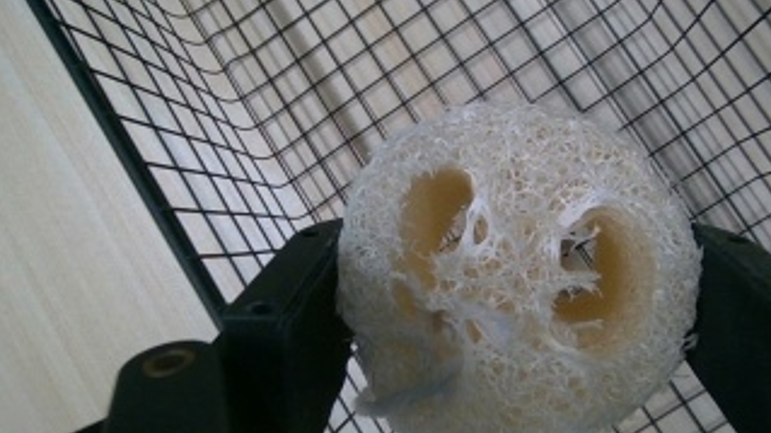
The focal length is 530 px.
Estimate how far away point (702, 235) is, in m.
0.088
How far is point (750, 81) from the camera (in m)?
0.182
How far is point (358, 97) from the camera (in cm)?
19.7
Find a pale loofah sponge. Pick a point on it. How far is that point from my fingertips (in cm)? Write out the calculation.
Where the fingertips would meet: pixel (504, 245), depth ≈ 11.2 cm
Pale loofah sponge: pixel (523, 337), depth ≈ 7.7 cm
Forward = object depth - fingertip depth = 7.7 - 11.2 = -3.5 cm
Right of the fingertips ≈ 0.0 cm
Down from the fingertips ≈ 1.1 cm
Distance = √(forward² + right² + down²) = √((-3.5)² + 0.0² + 1.1²) = 3.7 cm
